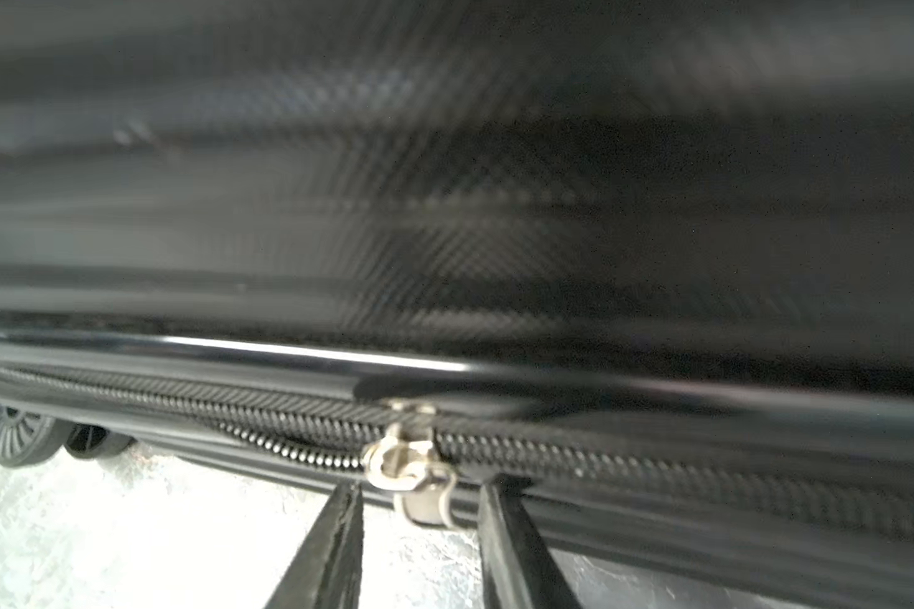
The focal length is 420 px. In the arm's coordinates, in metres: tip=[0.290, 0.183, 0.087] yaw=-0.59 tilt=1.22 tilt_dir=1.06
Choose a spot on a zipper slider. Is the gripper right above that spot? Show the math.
Zipper slider: pixel (409, 471)
Spot straight below the gripper: (435, 531)
Error right in the image ≈ -0.001 m
Error up in the image ≈ 0.005 m
Image right, in the arm's axes = (cos(yaw), sin(yaw)) = (cos(-0.59), sin(-0.59)) = (0.831, -0.556)
Image up, in the arm's axes = (-sin(yaw), cos(yaw)) = (0.556, 0.831)
Move = error right · image right + error up · image up = -0.001 · (0.831, -0.556) + 0.005 · (0.556, 0.831) = (0.002, 0.005) m
New position = tip + move = (0.290, 0.183) + (0.002, 0.005) = (0.292, 0.188) m
Distance to move = √(0.002² + 0.005²) = 0.005 m
Lined up (within 0.02 m)? 0.005 < 0.02, so yes
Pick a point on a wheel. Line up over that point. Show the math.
Wheel: pixel (27, 437)
Spot straight below the gripper: (435, 531)
Error right in the image ≈ -0.196 m
Error up in the image ≈ 0.052 m
Image right, in the arm's axes = (cos(yaw), sin(yaw)) = (cos(-0.59), sin(-0.59)) = (0.831, -0.556)
Image up, in the arm's axes = (-sin(yaw), cos(yaw)) = (0.556, 0.831)
Move = error right · image right + error up · image up = -0.196 · (0.831, -0.556) + 0.052 · (0.556, 0.831) = (-0.134, 0.152) m
New position = tip + move = (0.290, 0.183) + (-0.134, 0.152) = (0.156, 0.335) m
Distance to move = √((-0.134)² + 0.152²) = 0.203 m
Lined up before the move (within 0.02 m)? 0.203 ≥ 0.02, so no
